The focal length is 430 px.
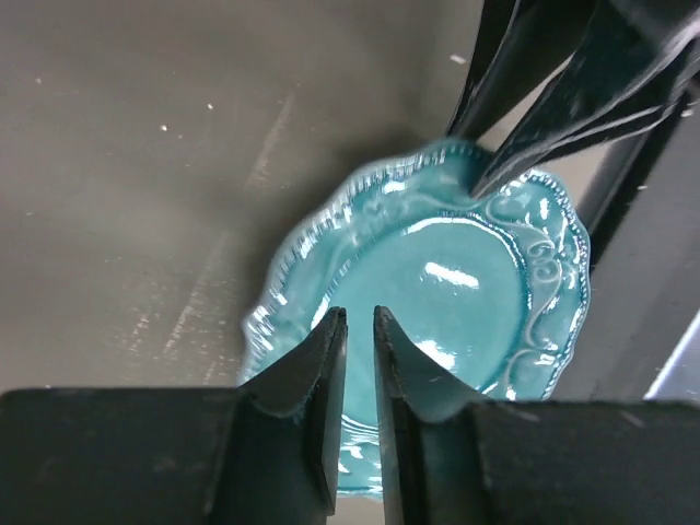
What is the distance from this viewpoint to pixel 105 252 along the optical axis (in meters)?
0.184

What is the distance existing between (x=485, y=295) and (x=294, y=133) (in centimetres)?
13.0

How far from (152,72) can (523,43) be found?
0.466 ft

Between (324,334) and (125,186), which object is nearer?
(324,334)

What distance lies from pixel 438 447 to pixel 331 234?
0.516 feet

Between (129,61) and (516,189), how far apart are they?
17.8 cm

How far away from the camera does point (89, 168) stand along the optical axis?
0.173m

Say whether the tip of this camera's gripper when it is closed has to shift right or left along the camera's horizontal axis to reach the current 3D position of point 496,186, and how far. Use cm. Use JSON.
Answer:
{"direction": "right", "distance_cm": 6.2}

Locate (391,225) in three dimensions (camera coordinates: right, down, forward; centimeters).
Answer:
(1.6, -1.7, 19.9)

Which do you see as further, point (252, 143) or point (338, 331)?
point (252, 143)

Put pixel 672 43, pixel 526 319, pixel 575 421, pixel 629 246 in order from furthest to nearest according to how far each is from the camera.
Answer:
pixel 629 246 > pixel 526 319 > pixel 672 43 > pixel 575 421

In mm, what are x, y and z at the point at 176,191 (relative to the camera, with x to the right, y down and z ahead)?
(-79, -31, 187)

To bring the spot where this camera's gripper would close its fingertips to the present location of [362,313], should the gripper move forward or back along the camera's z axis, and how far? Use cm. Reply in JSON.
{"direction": "forward", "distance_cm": 6.6}

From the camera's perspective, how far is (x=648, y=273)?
11.72 inches

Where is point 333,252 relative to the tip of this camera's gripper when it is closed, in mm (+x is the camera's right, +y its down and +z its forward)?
(-11, -24, 43)

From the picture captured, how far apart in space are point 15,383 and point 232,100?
6.19 inches

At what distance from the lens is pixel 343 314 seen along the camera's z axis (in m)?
0.139

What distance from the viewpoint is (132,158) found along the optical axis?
178mm

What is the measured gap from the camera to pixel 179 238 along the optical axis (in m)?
0.193

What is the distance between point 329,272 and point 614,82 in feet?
0.418

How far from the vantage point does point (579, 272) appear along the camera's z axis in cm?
23.0

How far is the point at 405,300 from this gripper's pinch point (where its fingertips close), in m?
0.075

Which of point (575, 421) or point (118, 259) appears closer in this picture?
point (575, 421)

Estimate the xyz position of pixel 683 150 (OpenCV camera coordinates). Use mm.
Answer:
(216, -74, 279)

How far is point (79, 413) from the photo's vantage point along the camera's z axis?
34 mm

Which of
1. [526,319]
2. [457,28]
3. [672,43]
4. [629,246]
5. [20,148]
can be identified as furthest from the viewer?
[629,246]

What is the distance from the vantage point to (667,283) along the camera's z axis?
0.306 metres
